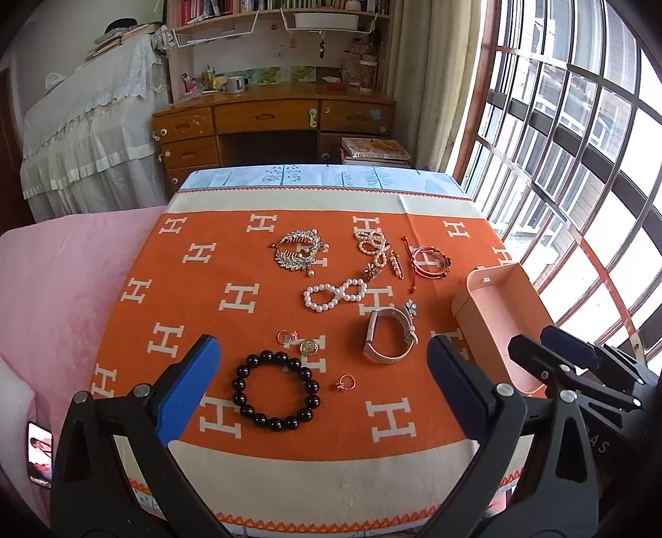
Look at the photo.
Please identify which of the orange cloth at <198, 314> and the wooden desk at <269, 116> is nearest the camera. the orange cloth
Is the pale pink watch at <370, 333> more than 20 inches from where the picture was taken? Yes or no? no
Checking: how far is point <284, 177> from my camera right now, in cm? 52.3 centimetres
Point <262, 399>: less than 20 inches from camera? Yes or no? yes
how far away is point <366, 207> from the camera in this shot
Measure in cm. 45.5 centimetres
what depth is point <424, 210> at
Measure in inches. 18.1 inches
